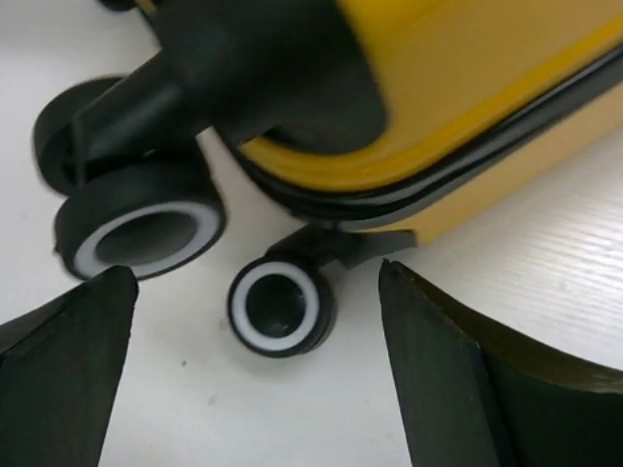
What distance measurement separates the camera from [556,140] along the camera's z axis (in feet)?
0.847

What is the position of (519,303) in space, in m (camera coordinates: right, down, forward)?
(0.112, 0.037, 0.294)

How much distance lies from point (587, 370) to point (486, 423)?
16mm

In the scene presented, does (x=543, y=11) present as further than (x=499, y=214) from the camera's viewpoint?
No

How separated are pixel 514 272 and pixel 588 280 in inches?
1.44

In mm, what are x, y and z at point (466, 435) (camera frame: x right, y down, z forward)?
(24, 32, 87)

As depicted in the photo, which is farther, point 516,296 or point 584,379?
point 516,296

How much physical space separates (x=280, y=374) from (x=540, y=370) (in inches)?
9.92

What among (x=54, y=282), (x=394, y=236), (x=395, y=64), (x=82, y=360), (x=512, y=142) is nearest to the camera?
(x=82, y=360)

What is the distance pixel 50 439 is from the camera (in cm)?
9.3

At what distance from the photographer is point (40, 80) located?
0.434m

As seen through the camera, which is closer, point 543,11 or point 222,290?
point 543,11

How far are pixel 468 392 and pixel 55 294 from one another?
13.98 inches

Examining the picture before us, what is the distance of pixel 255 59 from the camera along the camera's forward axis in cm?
13.1

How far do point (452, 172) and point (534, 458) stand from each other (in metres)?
0.151

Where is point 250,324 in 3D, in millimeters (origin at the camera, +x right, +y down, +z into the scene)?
(-33, 49, 285)

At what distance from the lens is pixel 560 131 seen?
0.812ft

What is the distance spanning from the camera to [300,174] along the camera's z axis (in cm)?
19.1

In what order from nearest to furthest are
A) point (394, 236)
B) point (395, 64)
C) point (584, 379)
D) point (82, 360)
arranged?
point (584, 379)
point (82, 360)
point (395, 64)
point (394, 236)

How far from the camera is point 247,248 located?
13.45 inches

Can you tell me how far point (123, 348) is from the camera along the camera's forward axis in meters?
0.138

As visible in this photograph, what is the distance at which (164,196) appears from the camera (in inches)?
5.84

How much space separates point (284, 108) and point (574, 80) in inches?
4.67
